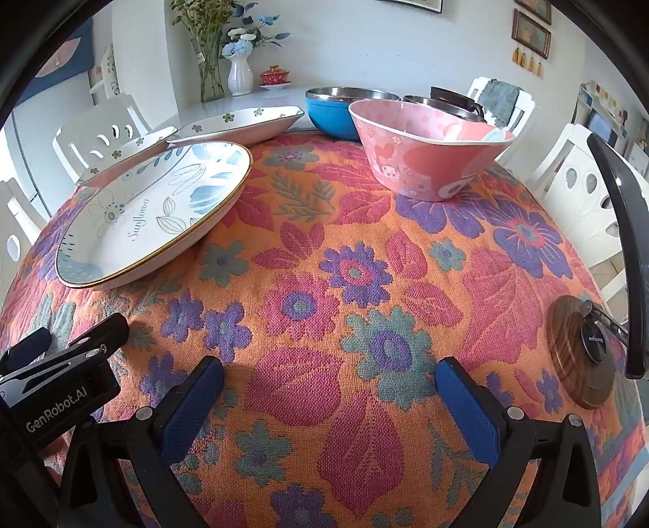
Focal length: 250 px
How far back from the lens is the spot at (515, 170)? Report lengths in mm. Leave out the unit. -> 474
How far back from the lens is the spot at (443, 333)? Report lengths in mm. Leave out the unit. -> 116
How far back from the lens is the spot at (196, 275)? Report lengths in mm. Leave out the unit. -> 138
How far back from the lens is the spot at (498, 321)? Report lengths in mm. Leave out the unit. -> 119
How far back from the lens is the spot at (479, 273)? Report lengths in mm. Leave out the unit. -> 141
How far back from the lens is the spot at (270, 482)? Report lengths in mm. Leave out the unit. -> 75
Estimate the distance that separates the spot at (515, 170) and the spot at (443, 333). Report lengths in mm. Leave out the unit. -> 665
